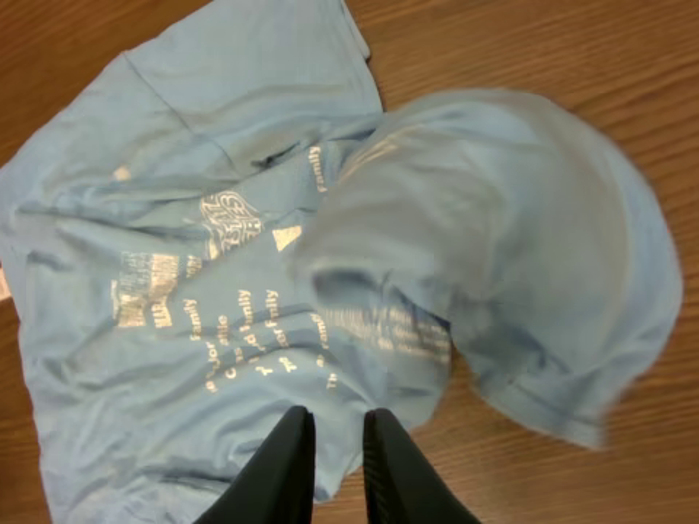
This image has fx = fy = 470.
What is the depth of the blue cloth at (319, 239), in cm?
36.3
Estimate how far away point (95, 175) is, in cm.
39.1
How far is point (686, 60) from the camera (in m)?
0.288
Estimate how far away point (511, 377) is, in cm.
31.5
